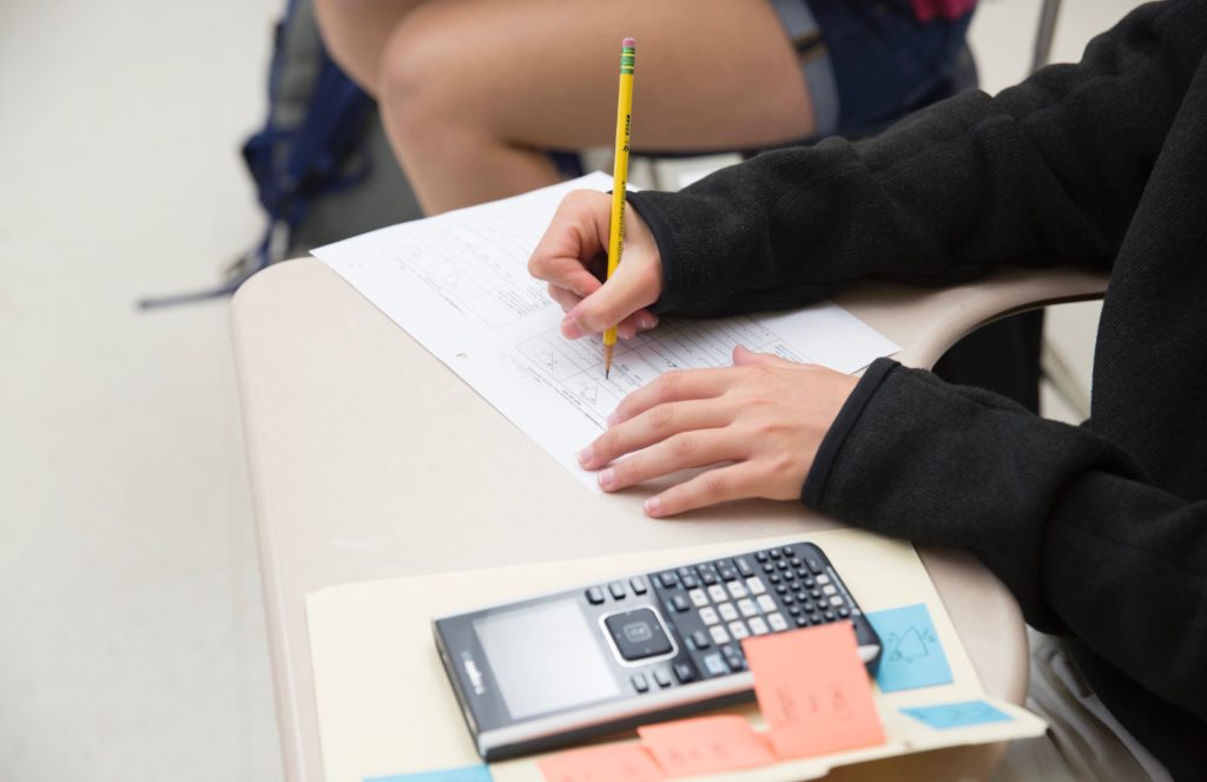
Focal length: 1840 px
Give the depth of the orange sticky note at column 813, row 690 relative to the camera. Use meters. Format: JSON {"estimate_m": 0.782}
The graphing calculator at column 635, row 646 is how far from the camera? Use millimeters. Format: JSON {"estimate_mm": 796}
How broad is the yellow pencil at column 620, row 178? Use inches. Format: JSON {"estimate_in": 0.3}
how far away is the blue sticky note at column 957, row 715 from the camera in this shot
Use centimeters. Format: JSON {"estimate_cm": 77.5}
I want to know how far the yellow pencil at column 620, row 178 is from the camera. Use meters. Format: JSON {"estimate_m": 0.976}
